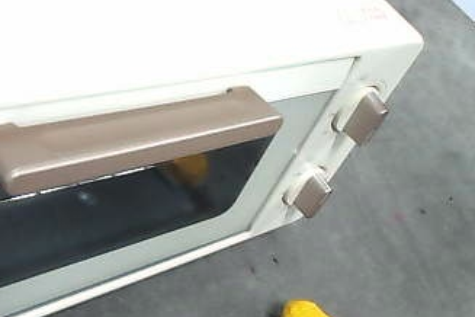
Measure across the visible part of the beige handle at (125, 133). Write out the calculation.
Physical size: about 2.5 cm
Endpoints: (122, 111), (130, 169)
Size in pixels = sqrt((130 - 122)^2 + (169 - 111)^2) = 59 px
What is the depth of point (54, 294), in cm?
37.4
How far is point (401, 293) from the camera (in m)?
0.562
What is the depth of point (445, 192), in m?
0.690
